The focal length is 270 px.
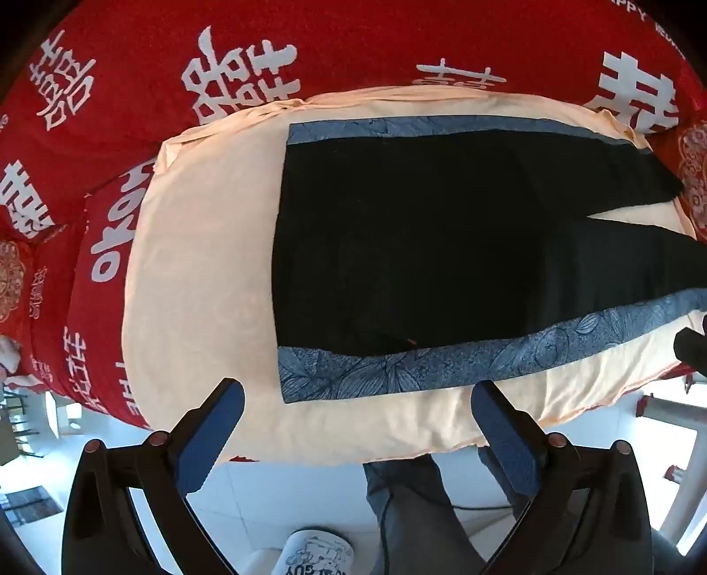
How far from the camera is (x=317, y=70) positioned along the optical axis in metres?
0.299

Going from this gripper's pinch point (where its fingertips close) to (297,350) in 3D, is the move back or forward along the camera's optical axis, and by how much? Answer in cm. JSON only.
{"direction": "forward", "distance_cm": 13.5}

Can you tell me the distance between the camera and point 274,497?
2.442ft

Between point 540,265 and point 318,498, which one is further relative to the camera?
point 318,498

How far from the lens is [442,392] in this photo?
0.932ft

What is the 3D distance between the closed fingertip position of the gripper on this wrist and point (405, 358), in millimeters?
143

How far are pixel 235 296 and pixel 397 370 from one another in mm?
206

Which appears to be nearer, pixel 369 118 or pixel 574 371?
pixel 574 371

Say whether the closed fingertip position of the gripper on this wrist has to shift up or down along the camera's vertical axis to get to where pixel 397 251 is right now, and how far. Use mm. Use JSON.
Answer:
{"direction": "up", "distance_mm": 87}

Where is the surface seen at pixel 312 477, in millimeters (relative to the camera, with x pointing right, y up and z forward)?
(-139, -579, 749)

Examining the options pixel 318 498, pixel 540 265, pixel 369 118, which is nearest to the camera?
pixel 540 265

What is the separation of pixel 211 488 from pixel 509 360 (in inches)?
43.64

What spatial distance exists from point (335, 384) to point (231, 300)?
162 mm

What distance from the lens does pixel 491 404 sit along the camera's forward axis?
0.091 meters

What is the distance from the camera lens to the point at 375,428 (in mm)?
286

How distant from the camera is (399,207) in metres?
0.296

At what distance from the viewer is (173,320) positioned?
312 millimetres

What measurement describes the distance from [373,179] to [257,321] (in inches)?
8.61

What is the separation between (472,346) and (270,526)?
1.026m

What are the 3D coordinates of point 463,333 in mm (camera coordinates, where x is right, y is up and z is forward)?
(109, -32, 256)

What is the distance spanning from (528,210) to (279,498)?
3.428 ft

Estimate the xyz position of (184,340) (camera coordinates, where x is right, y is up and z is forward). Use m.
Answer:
(-0.225, -0.052, 0.306)

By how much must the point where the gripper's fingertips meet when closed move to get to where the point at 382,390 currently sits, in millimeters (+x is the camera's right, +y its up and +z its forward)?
(28, -53, 127)

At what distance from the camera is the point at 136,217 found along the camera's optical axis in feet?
1.232

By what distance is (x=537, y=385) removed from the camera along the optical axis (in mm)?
263

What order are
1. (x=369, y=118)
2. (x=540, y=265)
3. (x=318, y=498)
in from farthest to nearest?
(x=318, y=498), (x=369, y=118), (x=540, y=265)

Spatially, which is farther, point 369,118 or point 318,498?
point 318,498
